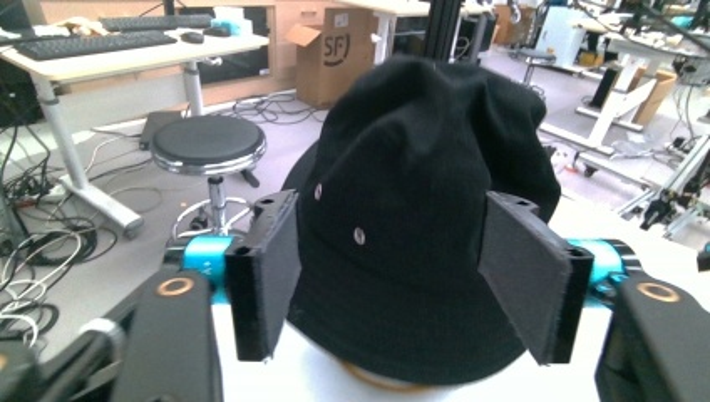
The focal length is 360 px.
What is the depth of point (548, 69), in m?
4.271
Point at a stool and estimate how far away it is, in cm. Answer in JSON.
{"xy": [208, 144], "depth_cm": 100.0}
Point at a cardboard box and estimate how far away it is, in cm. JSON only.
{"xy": [335, 51], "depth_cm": 240.8}
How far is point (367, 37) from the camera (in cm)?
248.9
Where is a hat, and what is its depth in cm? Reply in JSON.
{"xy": [419, 208], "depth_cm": 21.6}
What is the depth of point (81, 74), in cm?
97.2
